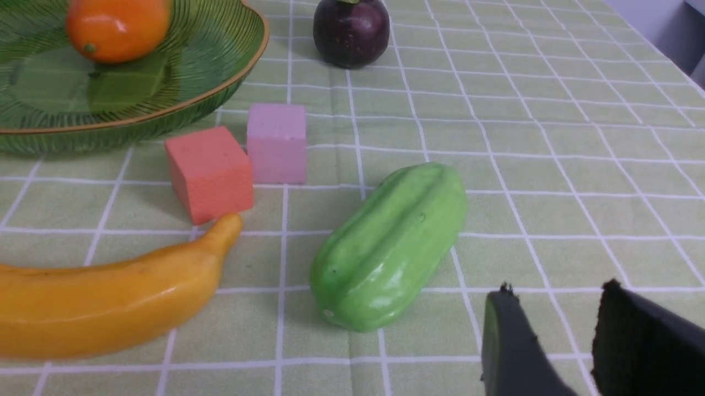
Roughly how much farther back than pixel (649, 334) is pixel (278, 247) (mm)? Just the number. 181
i need the depth for pixel (357, 153)
In mm, please. Just the number. 346
Is pixel (266, 86) more distant from the camera than 700 mm? nope
For this image, is the camera closer to pixel (91, 236) or not, when compared with pixel (603, 86)? yep
Find the distance between pixel (448, 296) and pixel (357, 153). In mm, please. Just the number. 127
What is the distance between pixel (91, 236) and pixel (266, 86), measured point to point (mm)? Just the number. 182
